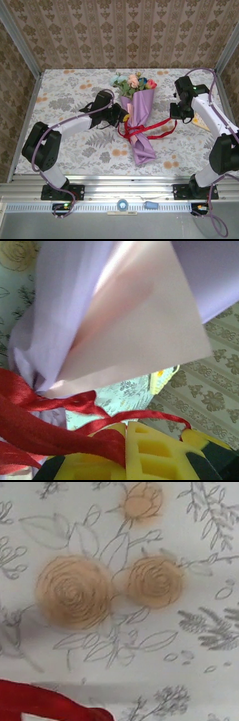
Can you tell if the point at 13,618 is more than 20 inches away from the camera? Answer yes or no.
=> No
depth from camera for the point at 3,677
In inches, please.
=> 9.2 inches
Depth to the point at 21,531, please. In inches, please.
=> 8.5 inches
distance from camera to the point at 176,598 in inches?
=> 8.6 inches
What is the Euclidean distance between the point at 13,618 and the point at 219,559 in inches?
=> 4.3 inches
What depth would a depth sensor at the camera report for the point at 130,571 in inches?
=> 8.5 inches
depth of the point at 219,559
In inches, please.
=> 8.4 inches
